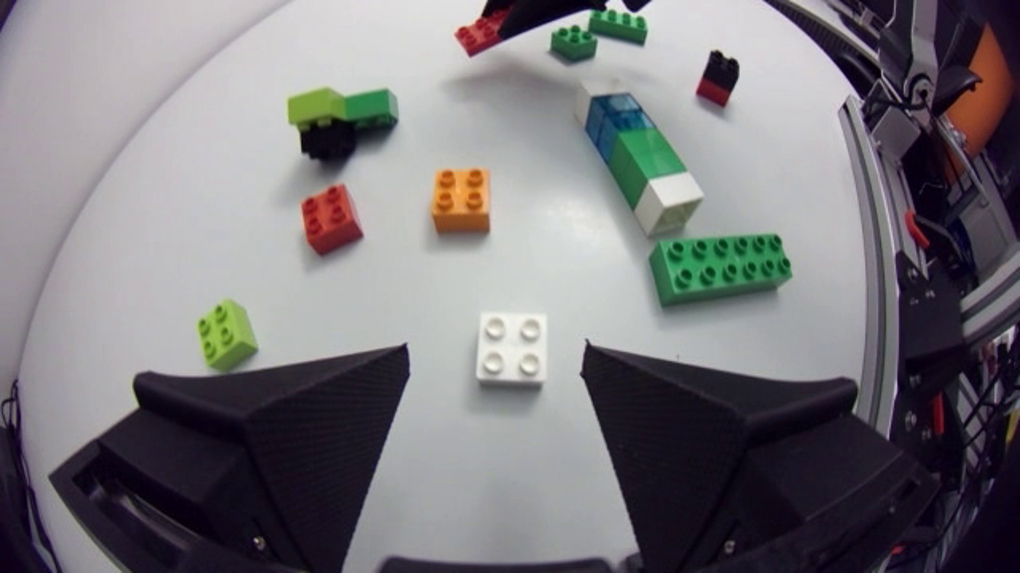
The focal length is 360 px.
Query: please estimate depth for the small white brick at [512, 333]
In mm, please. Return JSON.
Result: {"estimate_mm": 162}
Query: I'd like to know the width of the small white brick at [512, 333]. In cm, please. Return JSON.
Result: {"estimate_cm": 3.1}
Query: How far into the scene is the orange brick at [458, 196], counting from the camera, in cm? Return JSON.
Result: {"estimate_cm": 19.9}
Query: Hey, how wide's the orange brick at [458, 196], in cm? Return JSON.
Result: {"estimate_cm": 3.0}
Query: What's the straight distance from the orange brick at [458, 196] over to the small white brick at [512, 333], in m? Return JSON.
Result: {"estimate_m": 0.083}
